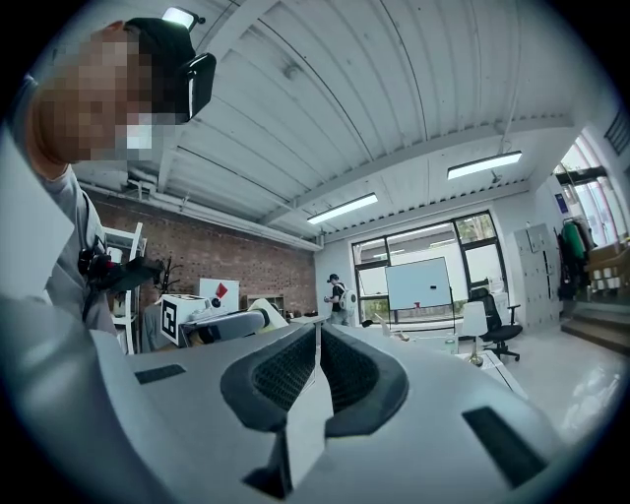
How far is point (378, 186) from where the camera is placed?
7.409 feet

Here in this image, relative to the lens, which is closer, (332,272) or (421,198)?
(421,198)

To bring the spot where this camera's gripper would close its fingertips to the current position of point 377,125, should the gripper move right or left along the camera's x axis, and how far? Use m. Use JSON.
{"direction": "right", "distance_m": 0.677}

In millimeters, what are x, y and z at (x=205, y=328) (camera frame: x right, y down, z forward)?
(-134, 89, 151)

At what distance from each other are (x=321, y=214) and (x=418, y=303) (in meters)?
2.482

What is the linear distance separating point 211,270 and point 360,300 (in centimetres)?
345.7

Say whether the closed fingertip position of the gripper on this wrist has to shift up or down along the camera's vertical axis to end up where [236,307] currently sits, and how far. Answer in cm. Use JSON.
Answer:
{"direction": "down", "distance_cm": 64.5}

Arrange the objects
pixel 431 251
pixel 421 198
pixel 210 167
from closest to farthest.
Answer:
pixel 210 167, pixel 421 198, pixel 431 251

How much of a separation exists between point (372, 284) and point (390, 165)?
2878mm

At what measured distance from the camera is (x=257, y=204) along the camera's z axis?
2.614 m

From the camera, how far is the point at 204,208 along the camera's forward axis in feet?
6.313

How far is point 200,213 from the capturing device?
1932 millimetres

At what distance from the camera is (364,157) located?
5.462 feet

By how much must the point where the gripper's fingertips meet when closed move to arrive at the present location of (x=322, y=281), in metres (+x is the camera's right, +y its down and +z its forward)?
(0.254, 0.676, 4.212)

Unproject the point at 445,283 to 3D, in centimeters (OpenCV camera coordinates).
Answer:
(244.6, 50.0, 224.3)

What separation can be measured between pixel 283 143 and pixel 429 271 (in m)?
3.160

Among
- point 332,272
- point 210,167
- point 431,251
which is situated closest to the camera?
point 210,167

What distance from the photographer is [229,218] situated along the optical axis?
2.279 meters

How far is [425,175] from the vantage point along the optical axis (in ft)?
6.201

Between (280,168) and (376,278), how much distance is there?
3.246 m

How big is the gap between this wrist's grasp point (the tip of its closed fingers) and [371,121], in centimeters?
188.5

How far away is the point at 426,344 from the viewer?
3.247 feet

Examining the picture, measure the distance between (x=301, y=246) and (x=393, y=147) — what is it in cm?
300.1

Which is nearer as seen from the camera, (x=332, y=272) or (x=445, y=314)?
(x=445, y=314)

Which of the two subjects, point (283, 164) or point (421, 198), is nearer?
point (283, 164)

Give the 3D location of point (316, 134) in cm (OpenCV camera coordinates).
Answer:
(2.8, -131.4, 135.6)

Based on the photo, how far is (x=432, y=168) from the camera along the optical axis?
1.729 m
